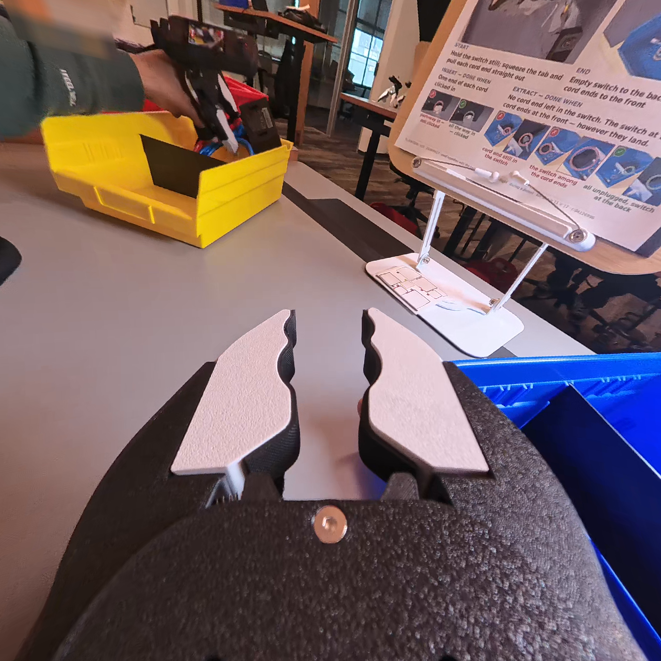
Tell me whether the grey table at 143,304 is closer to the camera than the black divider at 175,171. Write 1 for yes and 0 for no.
1
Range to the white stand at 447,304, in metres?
Somewhere near 0.412 m.
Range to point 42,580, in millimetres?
The depth is 141 mm.
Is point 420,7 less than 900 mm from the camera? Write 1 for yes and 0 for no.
0
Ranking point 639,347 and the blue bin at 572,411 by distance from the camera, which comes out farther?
It's point 639,347.
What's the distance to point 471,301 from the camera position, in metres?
0.431 m from the camera.
